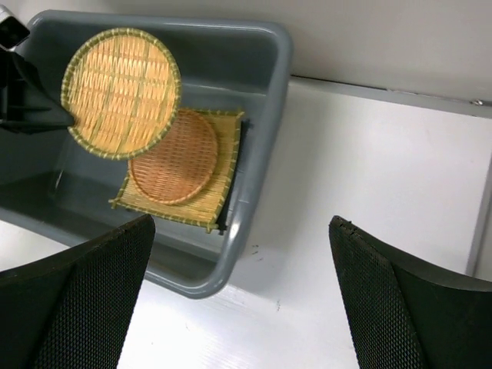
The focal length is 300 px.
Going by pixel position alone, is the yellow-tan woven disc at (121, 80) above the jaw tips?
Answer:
yes
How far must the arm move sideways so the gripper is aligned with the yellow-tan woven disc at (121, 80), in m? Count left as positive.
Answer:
+0.175
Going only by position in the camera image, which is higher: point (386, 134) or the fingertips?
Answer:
point (386, 134)
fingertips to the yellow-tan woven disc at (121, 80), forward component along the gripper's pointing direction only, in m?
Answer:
0.287
